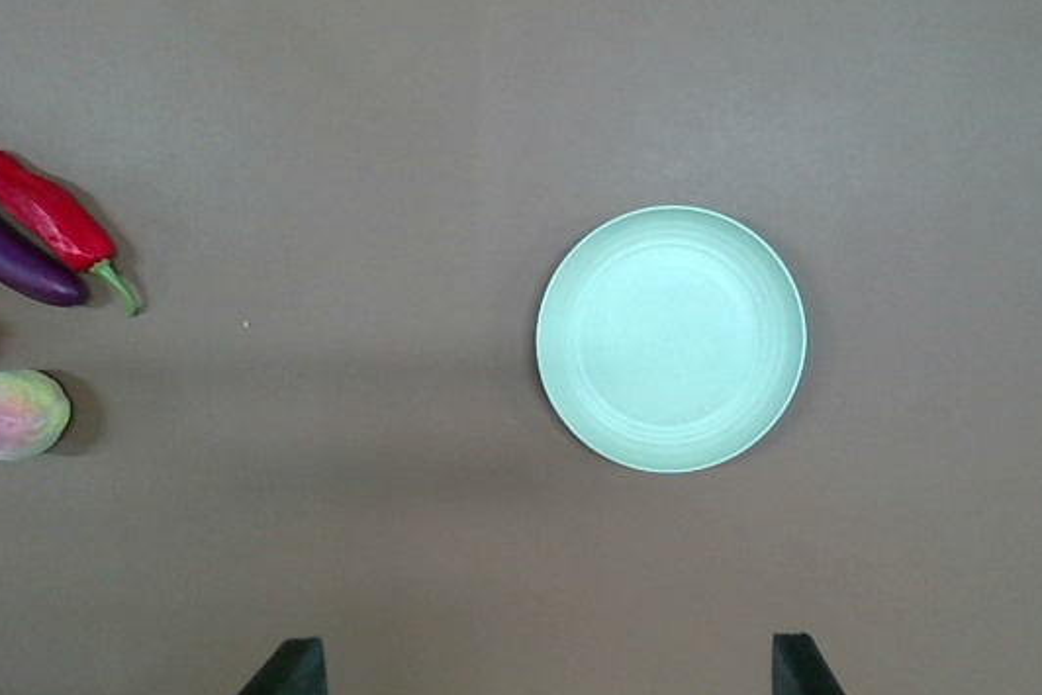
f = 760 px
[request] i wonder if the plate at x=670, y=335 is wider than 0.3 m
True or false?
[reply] False
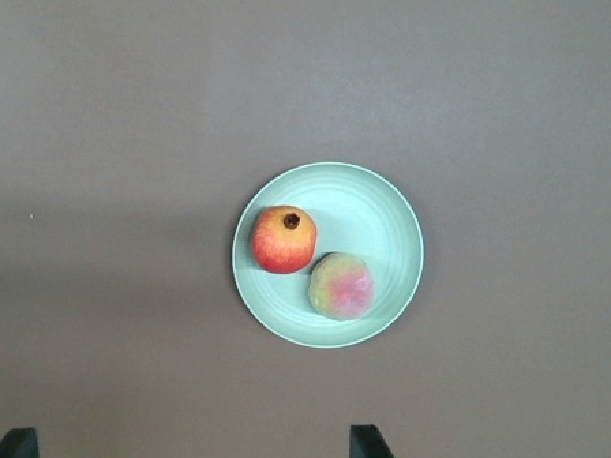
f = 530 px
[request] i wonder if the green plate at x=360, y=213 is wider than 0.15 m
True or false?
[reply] True
